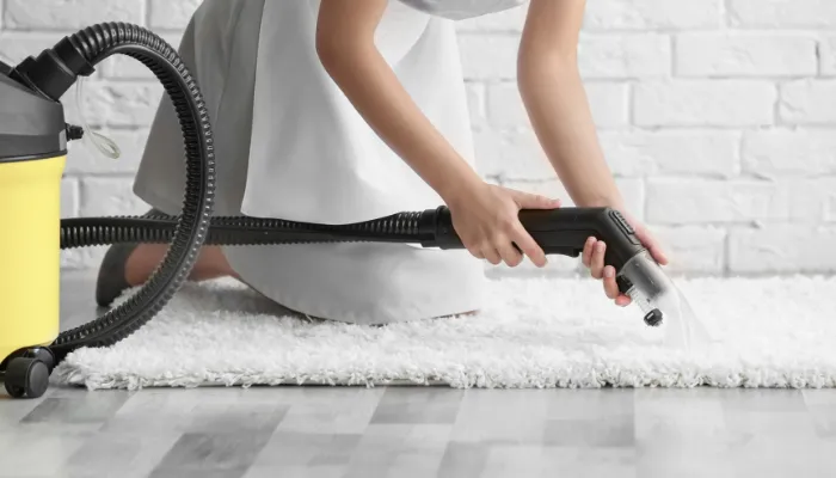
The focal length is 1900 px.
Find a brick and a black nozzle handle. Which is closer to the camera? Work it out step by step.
Brick: at (705, 103), depth ≈ 356.0 cm
Black nozzle handle: at (553, 231), depth ≈ 272.1 cm
Compare the depths: 272.1 < 356.0
Answer: black nozzle handle
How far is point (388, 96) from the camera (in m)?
2.736
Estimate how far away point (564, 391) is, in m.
2.609
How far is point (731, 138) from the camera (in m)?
3.581
